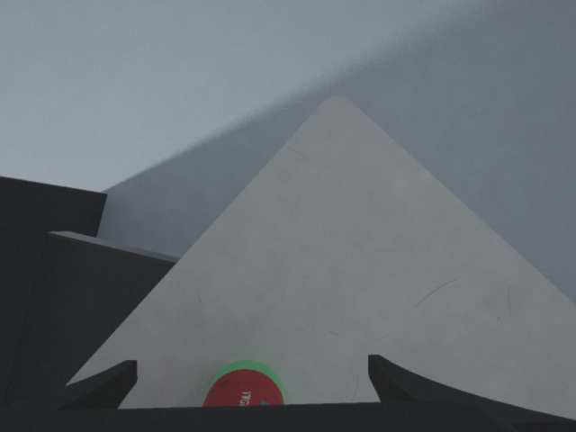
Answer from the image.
Point column 544, row 364 has a depth from the camera of 9.5 inches.
From the lens, point column 567, row 63 is about 36.2 inches away.
The nearer to the camera, of point column 54, row 265 and point column 541, row 136, is point column 54, row 265.
The distance separating point column 54, row 265 and point column 31, row 31 is roughly 38.7 inches.
The camera sees point column 490, row 363 at a depth of 9.5 inches.
The z-distance from the camera to point column 566, row 225 is 35.9 inches.
